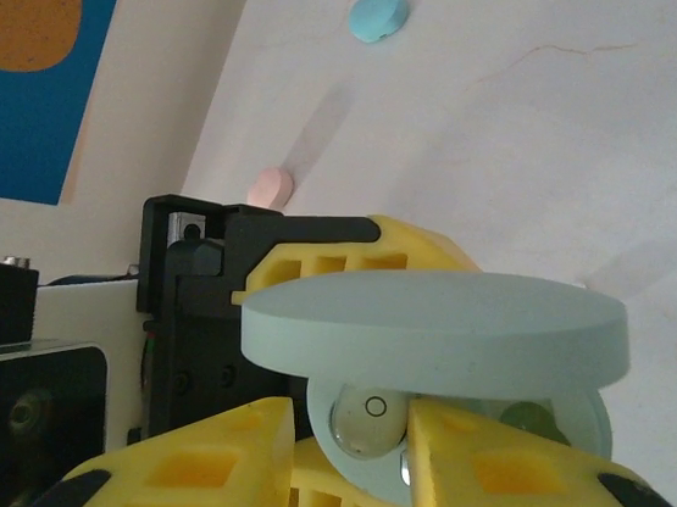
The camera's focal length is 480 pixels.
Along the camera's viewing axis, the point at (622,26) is thirty-five centimetres out.
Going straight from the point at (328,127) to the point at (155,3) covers thirty centimetres.
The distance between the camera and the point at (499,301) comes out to seven centimetres.
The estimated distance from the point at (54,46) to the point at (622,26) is fifty-eight centimetres.
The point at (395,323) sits six centimetres from the camera.
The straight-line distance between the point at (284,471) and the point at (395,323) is four centimetres.
